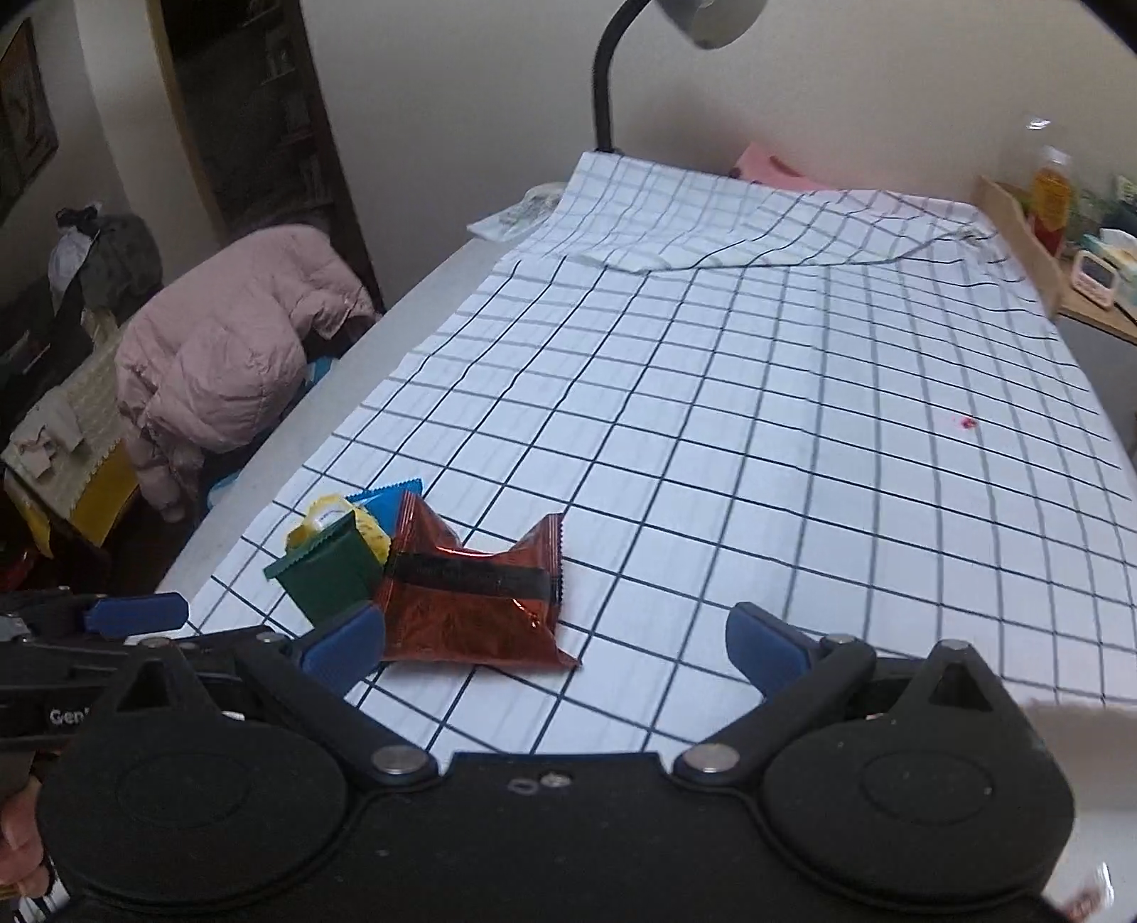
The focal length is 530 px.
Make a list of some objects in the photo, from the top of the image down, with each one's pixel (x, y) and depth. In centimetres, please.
1. pink puffer jacket: [214, 360], 74.7 cm
2. white checkered tablecloth: [855, 413], 35.7 cm
3. blue snack packet: [384, 503], 32.2 cm
4. yellow snack packet: [325, 510], 25.6 cm
5. green snack packet: [335, 570], 23.9 cm
6. brown snack packet: [439, 599], 24.1 cm

